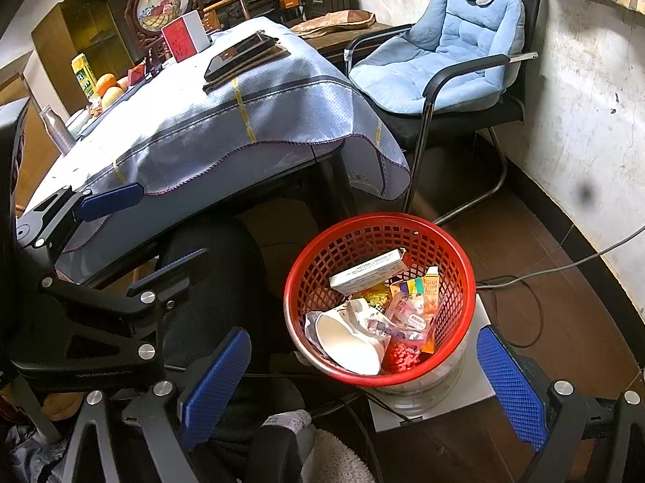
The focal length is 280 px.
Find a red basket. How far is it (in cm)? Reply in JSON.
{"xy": [354, 241], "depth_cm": 37.1}
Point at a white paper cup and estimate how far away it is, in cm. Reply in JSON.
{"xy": [359, 354], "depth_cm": 28.5}
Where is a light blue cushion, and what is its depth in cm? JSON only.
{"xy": [456, 29], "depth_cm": 70.6}
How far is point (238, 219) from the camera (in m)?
0.33
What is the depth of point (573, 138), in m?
0.64
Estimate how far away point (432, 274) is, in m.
0.35
